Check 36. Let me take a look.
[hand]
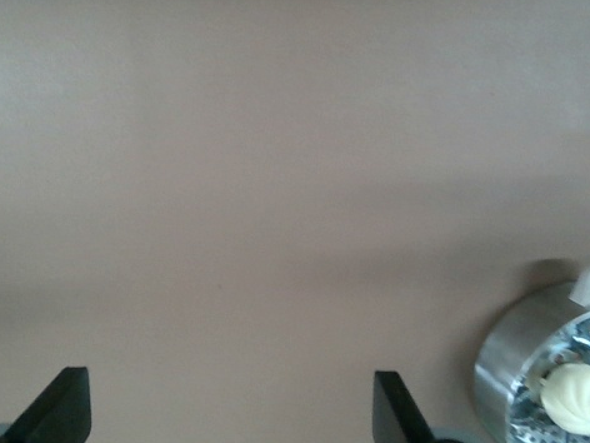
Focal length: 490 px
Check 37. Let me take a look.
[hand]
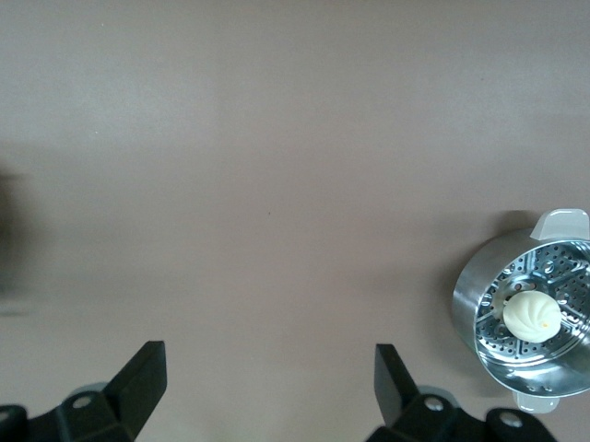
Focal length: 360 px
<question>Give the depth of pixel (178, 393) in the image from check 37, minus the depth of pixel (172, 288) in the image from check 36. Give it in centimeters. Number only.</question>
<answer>8.2</answer>
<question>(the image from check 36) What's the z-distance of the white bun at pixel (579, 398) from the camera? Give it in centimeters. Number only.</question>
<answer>55.7</answer>
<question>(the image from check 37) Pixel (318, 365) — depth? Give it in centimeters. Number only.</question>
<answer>59.9</answer>
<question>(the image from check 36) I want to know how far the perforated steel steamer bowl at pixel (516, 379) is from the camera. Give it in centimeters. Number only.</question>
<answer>50.4</answer>
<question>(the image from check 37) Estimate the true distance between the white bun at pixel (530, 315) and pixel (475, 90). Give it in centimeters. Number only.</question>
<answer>33.9</answer>
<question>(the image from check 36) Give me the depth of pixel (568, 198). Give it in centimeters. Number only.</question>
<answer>55.8</answer>
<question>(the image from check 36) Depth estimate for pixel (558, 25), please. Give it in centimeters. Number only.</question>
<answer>51.7</answer>
